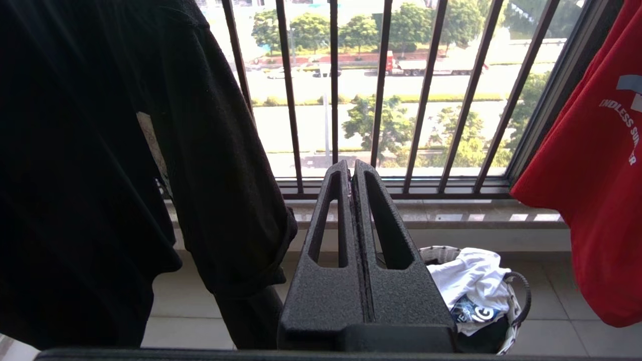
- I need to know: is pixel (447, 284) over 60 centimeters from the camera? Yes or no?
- yes
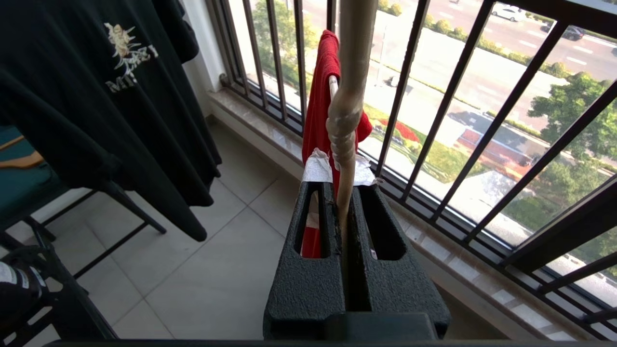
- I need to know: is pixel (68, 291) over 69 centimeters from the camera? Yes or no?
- no
